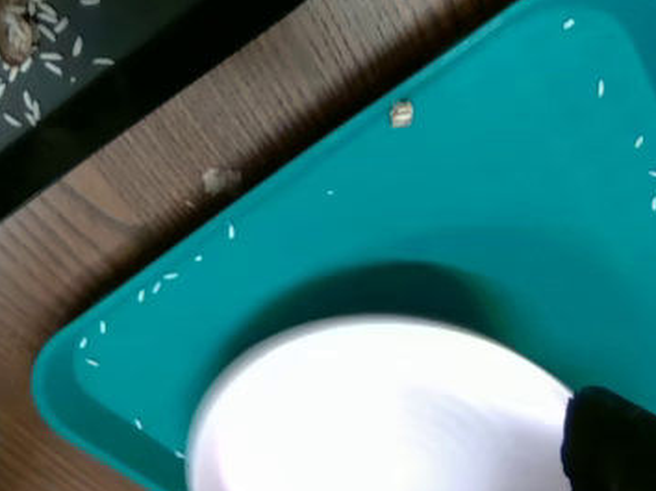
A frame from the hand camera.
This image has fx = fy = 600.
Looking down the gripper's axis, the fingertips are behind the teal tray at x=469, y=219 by fifteen centimetres.
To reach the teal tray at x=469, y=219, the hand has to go right.
